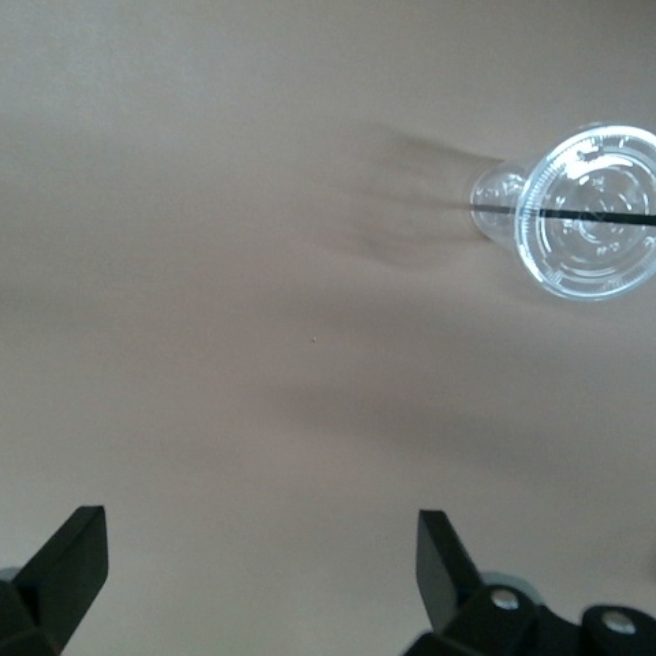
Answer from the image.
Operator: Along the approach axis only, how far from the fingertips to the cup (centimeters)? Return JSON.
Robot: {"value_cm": 14.9}
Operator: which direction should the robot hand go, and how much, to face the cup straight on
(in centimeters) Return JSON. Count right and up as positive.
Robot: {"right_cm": 17.8, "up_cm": 11.1}
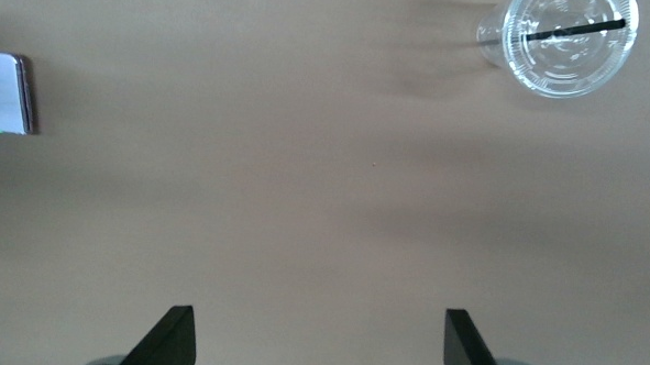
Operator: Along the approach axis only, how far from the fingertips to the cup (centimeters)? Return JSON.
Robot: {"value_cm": 16.6}
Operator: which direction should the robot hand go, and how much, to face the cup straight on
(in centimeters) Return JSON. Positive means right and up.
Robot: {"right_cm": 16.9, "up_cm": 13.7}
